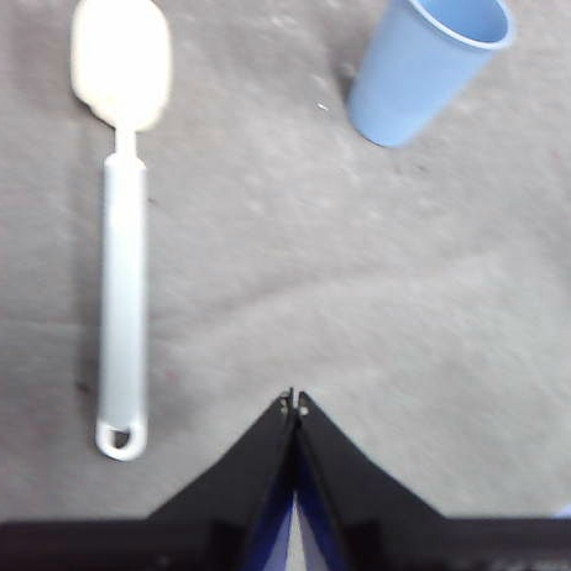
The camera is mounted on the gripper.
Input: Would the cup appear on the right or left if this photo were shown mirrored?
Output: left
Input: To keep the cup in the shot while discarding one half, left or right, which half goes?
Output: left
